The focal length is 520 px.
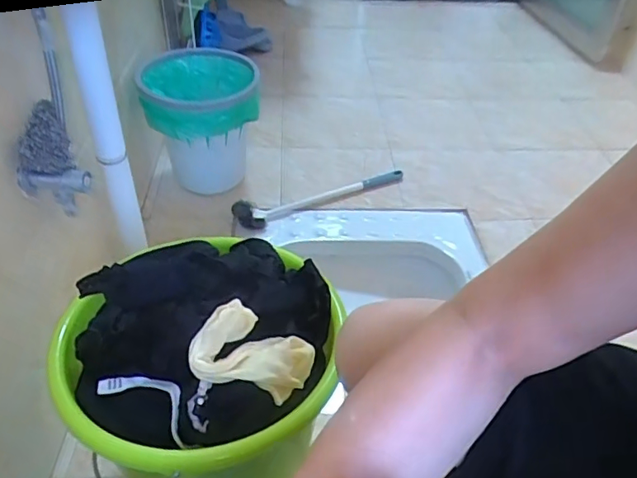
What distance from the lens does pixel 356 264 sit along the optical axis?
1205 millimetres

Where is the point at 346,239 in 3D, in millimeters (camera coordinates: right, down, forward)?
(66, 1, 1210)

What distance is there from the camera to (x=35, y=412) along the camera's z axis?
2.277ft

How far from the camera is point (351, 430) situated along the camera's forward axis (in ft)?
0.962

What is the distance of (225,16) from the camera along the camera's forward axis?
1.647 meters

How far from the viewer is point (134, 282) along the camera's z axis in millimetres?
572

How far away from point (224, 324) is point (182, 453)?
0.122 metres

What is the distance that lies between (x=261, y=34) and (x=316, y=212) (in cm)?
75.5

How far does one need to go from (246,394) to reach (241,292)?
0.113 m

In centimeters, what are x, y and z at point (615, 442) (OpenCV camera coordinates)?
(21.4, 14.7, 37.8)

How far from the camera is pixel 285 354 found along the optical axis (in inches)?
20.71

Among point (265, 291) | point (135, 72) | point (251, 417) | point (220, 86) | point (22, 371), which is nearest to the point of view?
point (251, 417)

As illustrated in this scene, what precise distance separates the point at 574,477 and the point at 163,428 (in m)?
0.373

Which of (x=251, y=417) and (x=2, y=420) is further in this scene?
(x=2, y=420)

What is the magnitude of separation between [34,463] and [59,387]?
27.4 centimetres

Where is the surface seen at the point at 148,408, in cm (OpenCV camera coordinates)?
(-17.5, 17.4, 53.7)

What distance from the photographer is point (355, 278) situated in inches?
47.46

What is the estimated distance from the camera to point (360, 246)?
1.204 m

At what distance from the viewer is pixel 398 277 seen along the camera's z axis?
3.941 ft

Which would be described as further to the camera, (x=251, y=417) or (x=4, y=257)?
(x=4, y=257)

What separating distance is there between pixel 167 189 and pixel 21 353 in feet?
2.081

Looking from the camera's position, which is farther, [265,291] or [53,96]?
[53,96]

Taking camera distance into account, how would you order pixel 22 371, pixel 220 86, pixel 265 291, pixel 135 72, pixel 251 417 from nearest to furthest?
1. pixel 251 417
2. pixel 265 291
3. pixel 22 371
4. pixel 135 72
5. pixel 220 86
